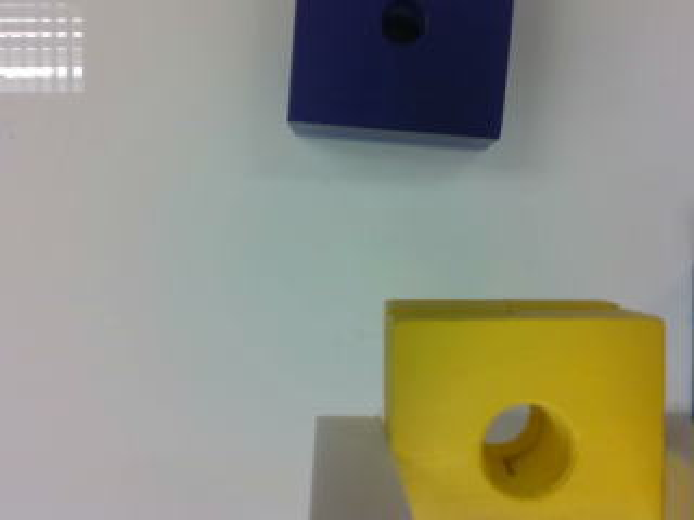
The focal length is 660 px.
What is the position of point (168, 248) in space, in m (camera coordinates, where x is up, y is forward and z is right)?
(0.004, 0.277, -0.075)

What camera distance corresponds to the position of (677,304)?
0.912 feet

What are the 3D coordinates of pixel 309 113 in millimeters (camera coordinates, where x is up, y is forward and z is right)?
(54, 247, -15)

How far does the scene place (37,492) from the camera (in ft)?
0.918

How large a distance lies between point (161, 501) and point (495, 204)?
0.186 metres

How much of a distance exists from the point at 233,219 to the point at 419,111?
0.089 m

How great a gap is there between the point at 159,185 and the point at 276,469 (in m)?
0.128

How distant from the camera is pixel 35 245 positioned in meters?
0.277

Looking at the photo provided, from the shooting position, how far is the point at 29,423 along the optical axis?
0.915 ft

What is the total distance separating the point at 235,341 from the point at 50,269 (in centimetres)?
8.1

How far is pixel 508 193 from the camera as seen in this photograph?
276 millimetres

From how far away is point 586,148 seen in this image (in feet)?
0.903

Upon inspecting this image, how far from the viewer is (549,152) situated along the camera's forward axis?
0.275 meters

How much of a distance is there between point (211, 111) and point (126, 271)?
75 mm

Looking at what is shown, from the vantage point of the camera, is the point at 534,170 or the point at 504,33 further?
the point at 534,170

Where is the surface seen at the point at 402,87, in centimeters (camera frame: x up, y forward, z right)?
(6.3, 24.7, 2.0)

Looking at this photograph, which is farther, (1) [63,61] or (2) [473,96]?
(1) [63,61]

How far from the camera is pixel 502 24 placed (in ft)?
0.805

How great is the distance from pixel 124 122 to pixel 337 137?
88 millimetres

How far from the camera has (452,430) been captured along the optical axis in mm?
112

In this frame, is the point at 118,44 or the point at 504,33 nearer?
the point at 504,33
